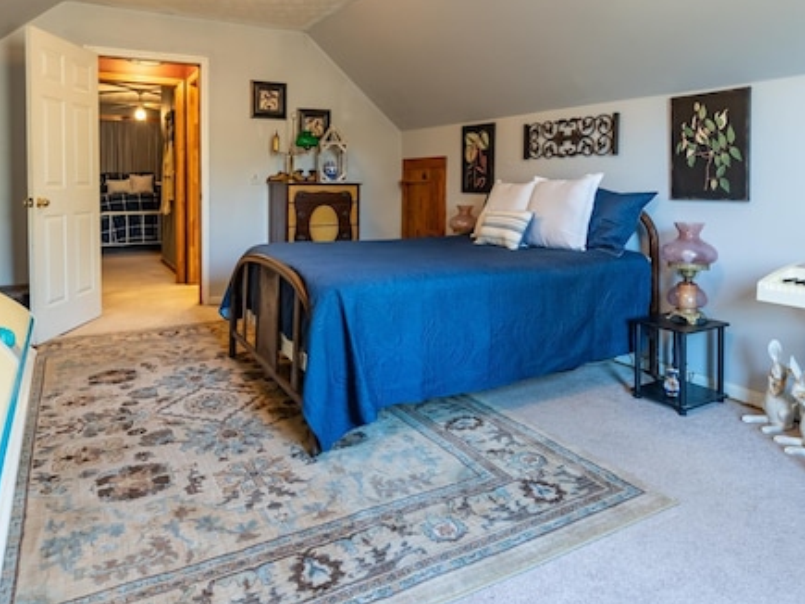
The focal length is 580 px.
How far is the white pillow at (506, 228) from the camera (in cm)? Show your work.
Opposite edges: (474, 229), (527, 229)
Real size ≈ 32.9 cm
Size in pixels = 527 - 474 = 53 px
Distance from the camera = focal length · real size / size in pixels = 580 · 32.9 / 53 = 360.0 cm
